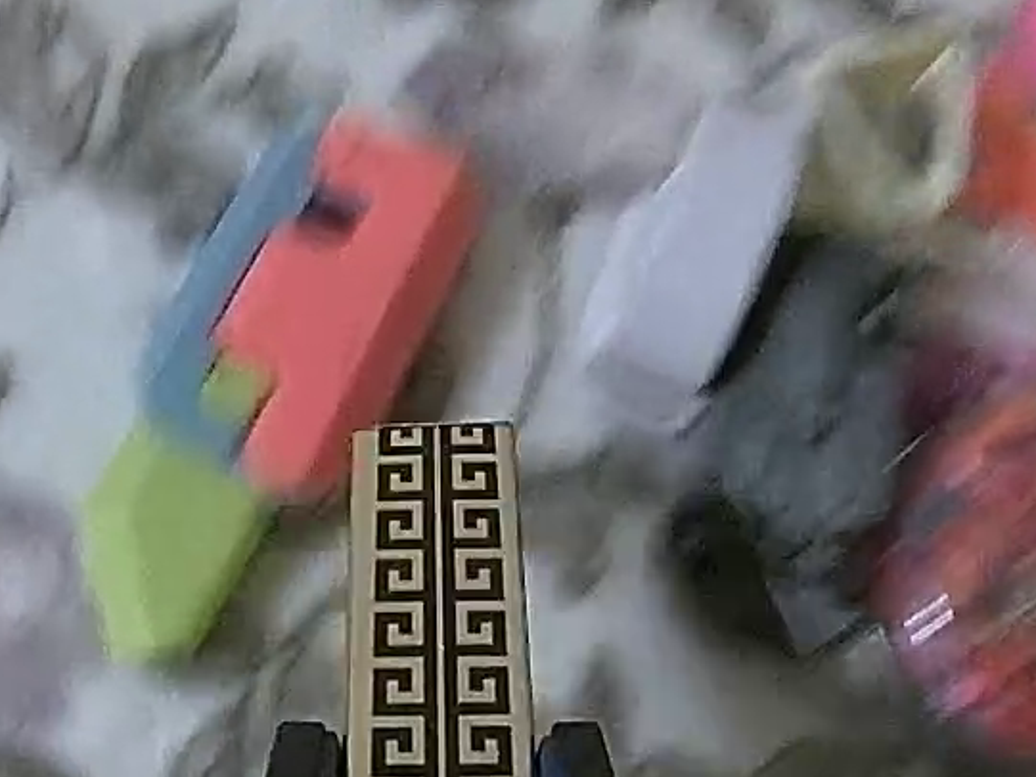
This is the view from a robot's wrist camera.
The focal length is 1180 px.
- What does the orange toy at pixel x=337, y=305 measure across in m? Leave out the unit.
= 0.033
